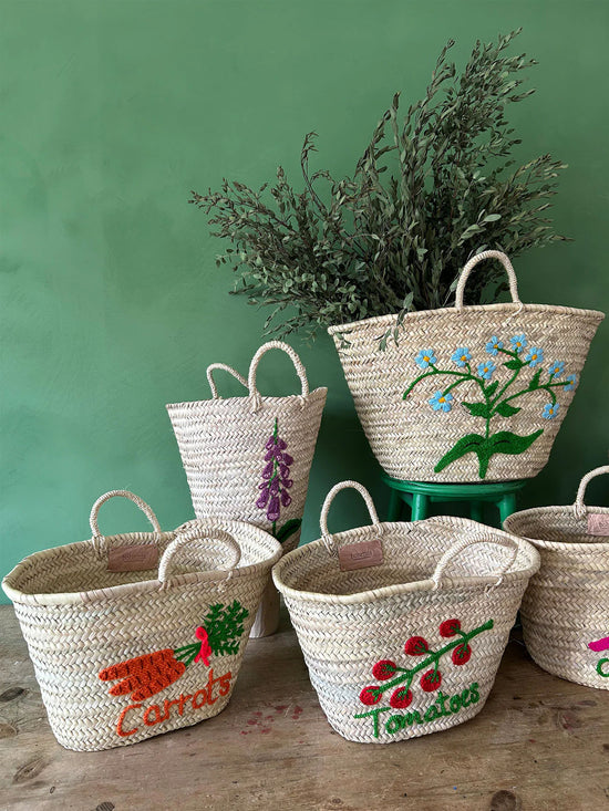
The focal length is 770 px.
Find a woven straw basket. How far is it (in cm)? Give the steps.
Position in the image: (251, 458)
Endpoints: (256, 352), (267, 633)
Size in the image = sqrt((267 - 256)^2 + (633 - 352)^2) = 281 px
Real size ≈ 49.9 cm
Distance = focal length * real size / size in the image = 770 * 49.9 / 281 = 136.7 cm
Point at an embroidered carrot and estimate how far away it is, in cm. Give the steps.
Position in the image: (179, 658)
Endpoints: (110, 693), (248, 614)
Size in the image = sqrt((248 - 110)^2 + (693 - 614)^2) = 159 px
Real size ≈ 23.2 cm
Distance = focal length * real size / size in the image = 770 * 23.2 / 159 = 112.4 cm
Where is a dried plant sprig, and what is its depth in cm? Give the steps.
Position in the image: (400, 210)
Endpoints: (237, 290), (533, 91)
Size in the image = sqrt((533 - 237)^2 + (290 - 91)^2) = 357 px
Real size ≈ 63.4 cm
Distance = focal length * real size / size in the image = 770 * 63.4 / 357 = 136.7 cm
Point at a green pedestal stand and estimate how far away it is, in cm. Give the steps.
Position in the image: (451, 494)
Endpoints: (391, 497), (515, 497)
Size in the image = 515 - 391 = 124 px
Real size ≈ 22.6 cm
Distance = focal length * real size / size in the image = 770 * 22.6 / 124 = 140.3 cm
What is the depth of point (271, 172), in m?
1.568
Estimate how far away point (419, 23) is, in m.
1.580
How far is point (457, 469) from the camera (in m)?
1.357
